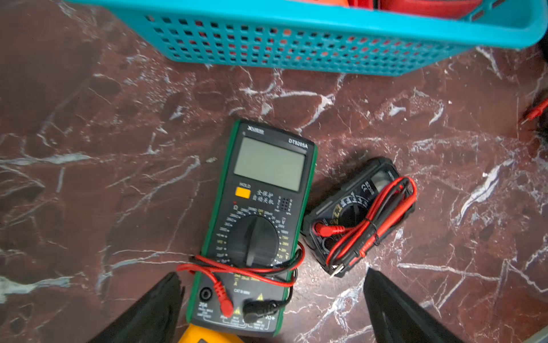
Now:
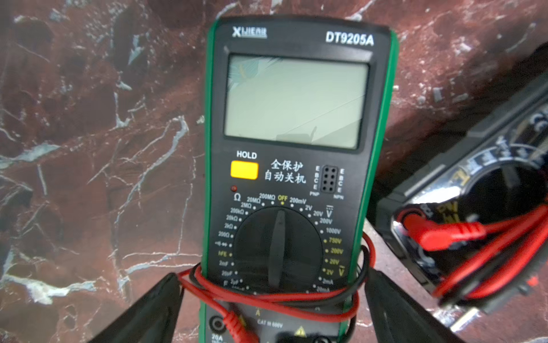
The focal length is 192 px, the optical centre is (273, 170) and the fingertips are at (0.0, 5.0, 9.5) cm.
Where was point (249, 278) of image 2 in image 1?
[233, 259]
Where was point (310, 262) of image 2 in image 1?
[270, 250]
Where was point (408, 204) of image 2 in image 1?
[317, 218]
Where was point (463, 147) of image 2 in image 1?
[339, 194]
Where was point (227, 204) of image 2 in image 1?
[229, 211]
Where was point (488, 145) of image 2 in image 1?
[348, 194]
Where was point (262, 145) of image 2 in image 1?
[253, 181]
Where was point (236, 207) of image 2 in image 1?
[234, 213]
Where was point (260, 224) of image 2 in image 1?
[246, 224]
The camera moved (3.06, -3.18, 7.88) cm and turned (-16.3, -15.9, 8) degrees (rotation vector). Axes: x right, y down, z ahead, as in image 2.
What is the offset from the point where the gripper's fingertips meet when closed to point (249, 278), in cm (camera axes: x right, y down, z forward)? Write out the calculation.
In image 1: (233, 259)
Lens distortion: small
Without the rotation = (233, 259) rotated by (16.3, 15.9, -8) degrees = (296, 199)
Shift in y = 199 - 278 = -79 px
Pixels from centre = 199 - 170 = 29 px
Depth = (focal length · move down - pixels from centre · move ahead) / shift = (192 · (-3.18) - 29 · 7.88) / (-79) = (-610.56 - 228.52) / (-79) = -839.08 / (-79) = 10.6 cm
Right of the camera ≈ -1.3 cm
Down from the camera ≈ 5.6 cm
From the fingertips = (right, down, depth) - fingertips = (-1.3, 5.6, 10.6) - (0.0, 5.0, 9.5) = (-1.3, 0.6, 1.1) cm
Between the fingers? maybe
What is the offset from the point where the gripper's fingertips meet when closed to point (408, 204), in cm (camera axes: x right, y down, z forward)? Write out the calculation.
In image 1: (317, 218)
Lens distortion: small
Without the rotation = (317, 218) rotated by (16.3, 15.9, -8) degrees = (380, 153)
Shift in y = 153 - 204 = -51 px
Pixels from centre = 153 - 170 = -17 px
Depth = (focal length · move down - pixels from centre · move ahead) / shift = (192 · (-3.18) - (-17) · 7.88) / (-51) = (-610.56 - (-133.96)) / (-51) = -476.6 / (-51) = 9.3 cm
Right of the camera = (x - centre x) · depth / focal length = (408 - 273) · 9.3 / 192 = 6.5 cm
Down from the camera = (y - centre y) · depth / focal length = (204 - 170) · 9.3 / 192 = 1.6 cm
From the fingertips = (right, down, depth) - fingertips = (6.5, 1.6, 9.3) - (0.0, 5.0, 9.5) = (6.5, -3.4, -0.2) cm
Between the fingers? no
